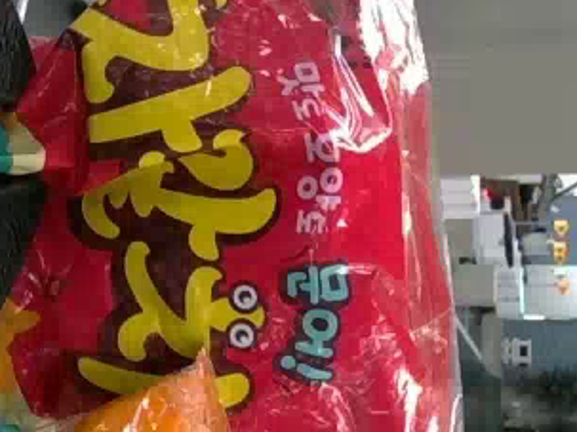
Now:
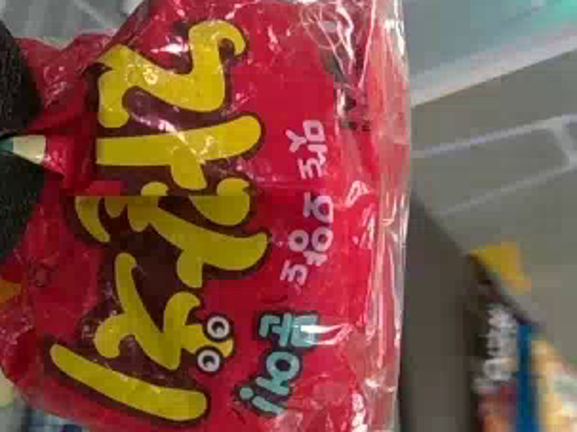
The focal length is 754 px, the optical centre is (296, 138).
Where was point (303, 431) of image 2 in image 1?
moved
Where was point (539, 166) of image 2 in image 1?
out of view
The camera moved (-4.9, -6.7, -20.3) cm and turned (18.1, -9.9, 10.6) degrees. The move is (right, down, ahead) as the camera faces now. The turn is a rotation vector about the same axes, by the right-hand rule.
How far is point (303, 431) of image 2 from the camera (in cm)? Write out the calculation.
Match in image 1: it moved, so can't triangulate
Depth ~ 17.3 cm
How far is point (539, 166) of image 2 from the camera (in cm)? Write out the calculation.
Match in image 1: out of view, so can't triangulate
Depth ~ 181.5 cm
